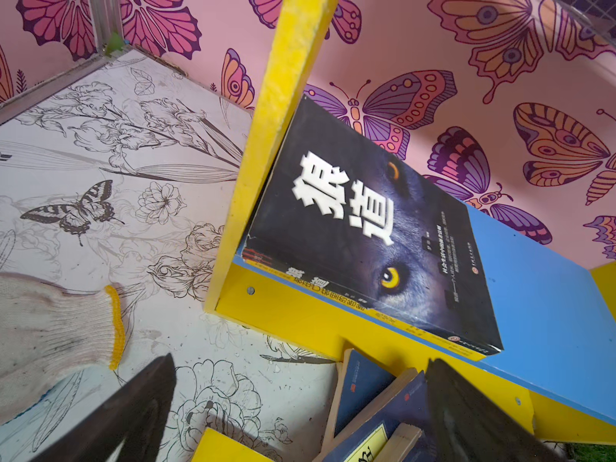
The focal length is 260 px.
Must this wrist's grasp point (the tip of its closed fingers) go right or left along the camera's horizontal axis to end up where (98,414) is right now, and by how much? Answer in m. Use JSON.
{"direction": "left", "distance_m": 0.048}

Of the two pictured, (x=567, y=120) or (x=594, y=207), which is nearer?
(x=567, y=120)

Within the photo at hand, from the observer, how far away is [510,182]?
533 millimetres

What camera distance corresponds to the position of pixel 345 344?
0.332 m

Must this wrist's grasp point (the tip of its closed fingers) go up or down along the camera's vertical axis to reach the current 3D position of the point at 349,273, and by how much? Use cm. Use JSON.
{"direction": "up", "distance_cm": 2.2}

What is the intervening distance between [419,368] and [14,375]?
1.389 ft

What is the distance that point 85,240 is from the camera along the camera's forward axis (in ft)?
0.924

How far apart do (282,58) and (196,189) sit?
1.071 feet

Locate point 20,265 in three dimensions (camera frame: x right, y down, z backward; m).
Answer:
(-0.284, 0.032, -0.248)

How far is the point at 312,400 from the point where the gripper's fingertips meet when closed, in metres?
0.238

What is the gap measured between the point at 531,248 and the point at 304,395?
35.6cm

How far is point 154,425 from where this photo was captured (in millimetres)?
76

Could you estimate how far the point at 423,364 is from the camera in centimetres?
36.8

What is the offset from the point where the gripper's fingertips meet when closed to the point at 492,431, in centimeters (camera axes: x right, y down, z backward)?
(5.2, 0.2, 2.4)

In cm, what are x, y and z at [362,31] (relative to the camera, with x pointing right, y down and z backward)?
(8.5, -29.4, -40.4)

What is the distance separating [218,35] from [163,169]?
0.262 metres

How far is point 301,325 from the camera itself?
32.1 cm

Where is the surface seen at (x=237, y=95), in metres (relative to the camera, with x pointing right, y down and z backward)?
(-0.145, -0.260, -0.523)

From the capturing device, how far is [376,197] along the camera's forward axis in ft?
0.737

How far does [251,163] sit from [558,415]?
1.758 feet

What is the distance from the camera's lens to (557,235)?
0.598m

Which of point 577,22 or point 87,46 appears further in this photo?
point 87,46

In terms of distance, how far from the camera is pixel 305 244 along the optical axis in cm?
17.0

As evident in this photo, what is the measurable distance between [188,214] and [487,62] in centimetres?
49.4

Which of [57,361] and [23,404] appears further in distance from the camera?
[57,361]

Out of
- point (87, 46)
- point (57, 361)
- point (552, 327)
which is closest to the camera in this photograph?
point (57, 361)

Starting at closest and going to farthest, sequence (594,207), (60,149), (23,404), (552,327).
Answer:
(23,404) → (552,327) → (60,149) → (594,207)
